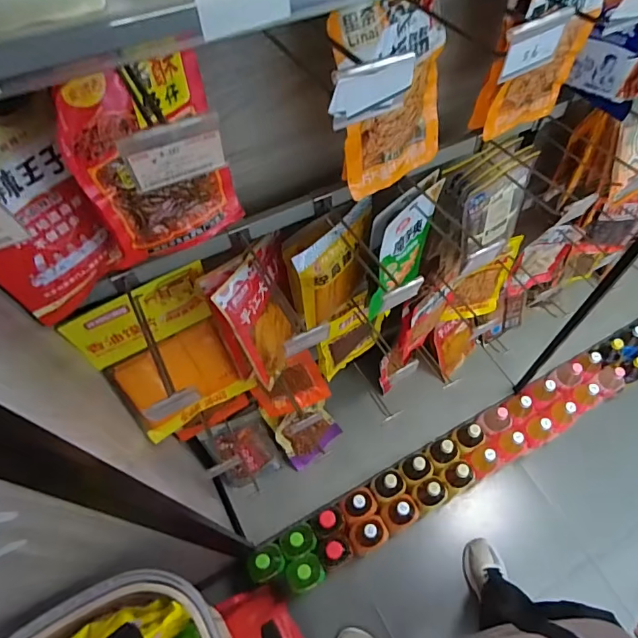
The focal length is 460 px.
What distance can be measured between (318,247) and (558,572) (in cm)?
133.0

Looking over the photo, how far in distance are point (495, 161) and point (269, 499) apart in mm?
1034

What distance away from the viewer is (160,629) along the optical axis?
1.954ft

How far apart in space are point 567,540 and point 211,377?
4.155 feet

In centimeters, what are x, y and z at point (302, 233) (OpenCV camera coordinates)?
(-2.3, -13.2, 73.4)

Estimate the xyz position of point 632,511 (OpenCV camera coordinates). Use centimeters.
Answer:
(114.5, 70.3, 152.7)

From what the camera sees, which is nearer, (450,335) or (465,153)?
(465,153)

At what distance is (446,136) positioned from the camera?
82.3 cm

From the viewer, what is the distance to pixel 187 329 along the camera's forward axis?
2.568 feet

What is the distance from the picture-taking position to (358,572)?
4.121 feet

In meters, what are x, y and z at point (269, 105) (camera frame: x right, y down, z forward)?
(-0.061, -0.276, 0.623)

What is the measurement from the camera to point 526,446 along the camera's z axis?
1.316m

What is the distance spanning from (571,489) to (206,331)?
1393mm

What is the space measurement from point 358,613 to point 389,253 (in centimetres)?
101.7

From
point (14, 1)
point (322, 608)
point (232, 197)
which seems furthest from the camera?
point (322, 608)

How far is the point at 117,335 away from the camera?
716mm

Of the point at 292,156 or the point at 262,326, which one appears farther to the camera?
the point at 262,326

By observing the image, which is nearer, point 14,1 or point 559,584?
point 14,1

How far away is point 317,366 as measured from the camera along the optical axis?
1.060 metres

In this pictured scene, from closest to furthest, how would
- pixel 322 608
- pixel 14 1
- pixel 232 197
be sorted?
pixel 14 1
pixel 232 197
pixel 322 608

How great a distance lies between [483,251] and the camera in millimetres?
599

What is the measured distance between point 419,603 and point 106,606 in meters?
0.899

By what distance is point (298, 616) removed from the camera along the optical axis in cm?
118.2
